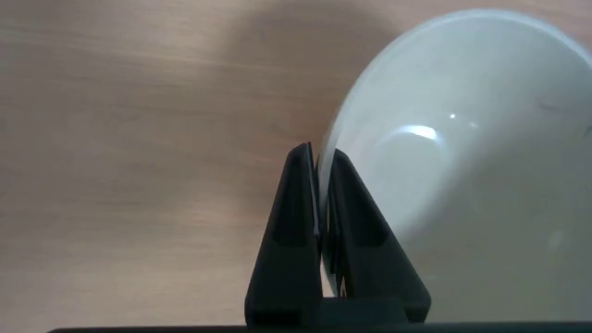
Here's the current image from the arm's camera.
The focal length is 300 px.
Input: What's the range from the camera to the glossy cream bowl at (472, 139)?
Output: The z-distance from the camera to the glossy cream bowl at (472, 139) is 174 mm.
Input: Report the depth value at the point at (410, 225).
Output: The camera's distance to the point at (410, 225) comes out to 178 mm.
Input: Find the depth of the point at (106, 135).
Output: Along the camera's viewing axis, the point at (106, 135) is 146 mm out.
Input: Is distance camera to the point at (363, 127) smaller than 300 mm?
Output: Yes.
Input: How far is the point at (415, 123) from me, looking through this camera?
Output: The range from the camera to the point at (415, 123) is 170 mm.
